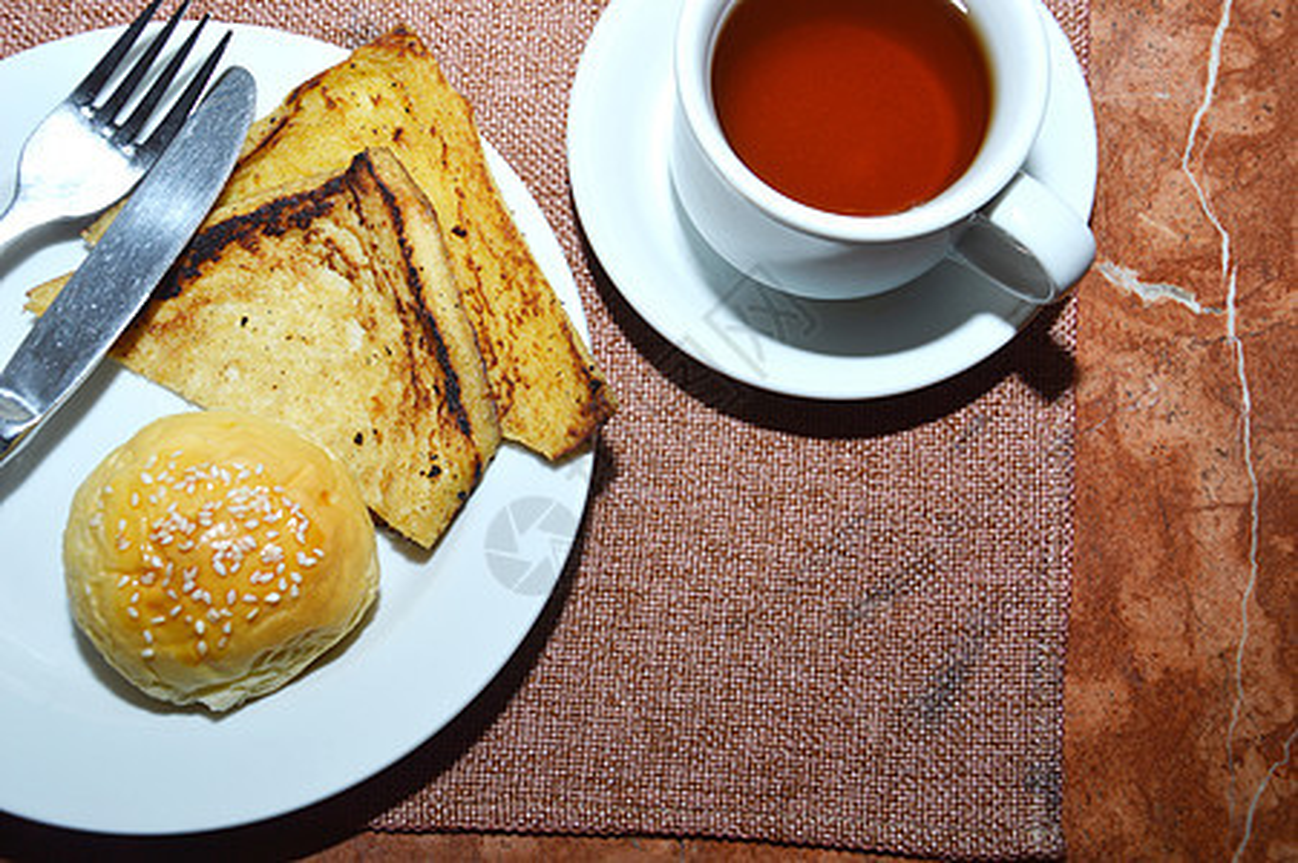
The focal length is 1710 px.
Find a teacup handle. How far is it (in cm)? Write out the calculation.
Position in the image: (1028, 243)
Edges: (971, 220), (1089, 266)
Size in the image = √((1089 − 971)² + (266 − 220)²) = 127 px
Actual size ≈ 3.1 cm
Distance = focal length × actual size ÷ size in the image = 1710 × 3.1 ÷ 127 = 41.7 cm
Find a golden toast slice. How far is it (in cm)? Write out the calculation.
Position in the image: (332, 335)
Edges: (205, 231), (482, 467)
Size in the image = √((482 − 205)² + (467 − 231)²) = 364 px
Actual size ≈ 9.9 cm
Distance = focal length × actual size ÷ size in the image = 1710 × 9.9 ÷ 364 = 46.5 cm
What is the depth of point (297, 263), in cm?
47.2
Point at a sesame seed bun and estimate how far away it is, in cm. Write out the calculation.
Position in the image: (217, 556)
Edges: (67, 582), (372, 530)
Size in the image = √((372 − 67)² + (582 − 530)²) = 309 px
Actual size ≈ 8.1 cm
Distance = focal length × actual size ÷ size in the image = 1710 × 8.1 ÷ 309 = 44.8 cm
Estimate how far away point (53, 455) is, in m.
0.474
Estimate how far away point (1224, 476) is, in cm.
52.4
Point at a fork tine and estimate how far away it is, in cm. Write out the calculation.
Position in the image: (156, 90)
Edges: (119, 142), (205, 15)
Size in the image = √((205 − 119)² + (142 − 15)²) = 153 px
Actual size ≈ 4.3 cm
Distance = focal length × actual size ÷ size in the image = 1710 × 4.3 ÷ 153 = 48.1 cm
